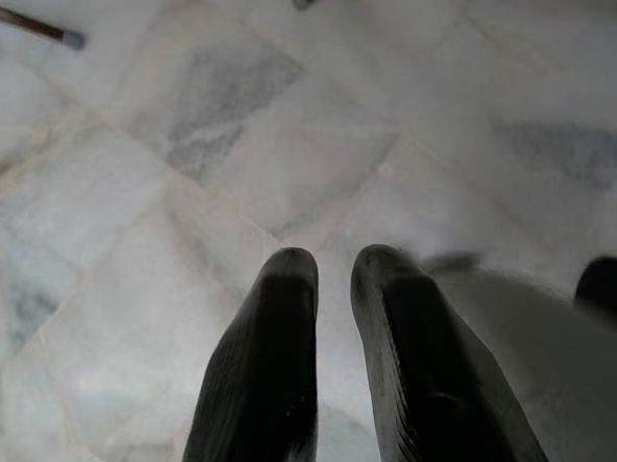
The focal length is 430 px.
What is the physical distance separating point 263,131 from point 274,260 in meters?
0.62

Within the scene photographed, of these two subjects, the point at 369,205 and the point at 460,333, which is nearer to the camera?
the point at 460,333

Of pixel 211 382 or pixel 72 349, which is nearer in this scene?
pixel 211 382

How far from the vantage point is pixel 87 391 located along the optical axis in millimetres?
706

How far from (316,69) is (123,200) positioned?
1.248ft

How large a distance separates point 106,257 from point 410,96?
0.55 metres

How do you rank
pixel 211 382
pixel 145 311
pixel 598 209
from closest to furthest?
pixel 211 382, pixel 598 209, pixel 145 311

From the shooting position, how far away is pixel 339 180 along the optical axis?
66.0 centimetres

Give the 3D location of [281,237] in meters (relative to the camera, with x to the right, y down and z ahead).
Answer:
(-0.043, 0.010, 0.669)

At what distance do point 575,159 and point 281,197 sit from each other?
1.431 ft

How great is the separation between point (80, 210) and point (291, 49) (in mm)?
440

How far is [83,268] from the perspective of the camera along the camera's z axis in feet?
2.33

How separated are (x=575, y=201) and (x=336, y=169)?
349mm

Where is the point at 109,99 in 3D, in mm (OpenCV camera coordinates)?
(-339, -225, 722)

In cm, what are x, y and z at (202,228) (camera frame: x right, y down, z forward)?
(-17.0, -0.3, 68.5)

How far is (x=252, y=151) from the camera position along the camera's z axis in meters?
0.68

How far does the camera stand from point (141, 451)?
27.18 inches

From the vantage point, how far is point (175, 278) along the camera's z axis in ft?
2.26

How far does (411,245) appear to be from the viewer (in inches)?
25.33

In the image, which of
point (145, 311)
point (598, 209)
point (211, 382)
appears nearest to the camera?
point (211, 382)

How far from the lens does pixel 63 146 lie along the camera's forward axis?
73.2 cm

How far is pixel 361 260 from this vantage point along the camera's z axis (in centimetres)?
9.2
